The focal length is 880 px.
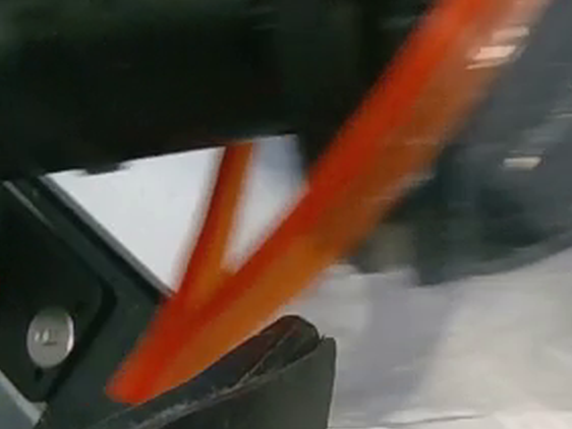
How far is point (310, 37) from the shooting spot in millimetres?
144

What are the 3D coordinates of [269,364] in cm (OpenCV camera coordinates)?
(-0.2, 2.1, 12.3)

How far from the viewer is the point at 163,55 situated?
0.514 ft

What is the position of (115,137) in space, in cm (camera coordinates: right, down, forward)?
(-2.9, -1.4, 16.9)

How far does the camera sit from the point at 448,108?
0.149 m

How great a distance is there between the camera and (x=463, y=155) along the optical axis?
15.6 centimetres

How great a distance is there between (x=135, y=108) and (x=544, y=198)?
7.6cm

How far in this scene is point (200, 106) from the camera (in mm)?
164

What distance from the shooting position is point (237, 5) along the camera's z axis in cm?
15.2

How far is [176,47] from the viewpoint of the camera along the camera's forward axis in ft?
0.511

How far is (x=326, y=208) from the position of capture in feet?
0.489

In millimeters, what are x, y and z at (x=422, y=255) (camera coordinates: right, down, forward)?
(25, 7, 158)

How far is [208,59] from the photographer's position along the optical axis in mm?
157
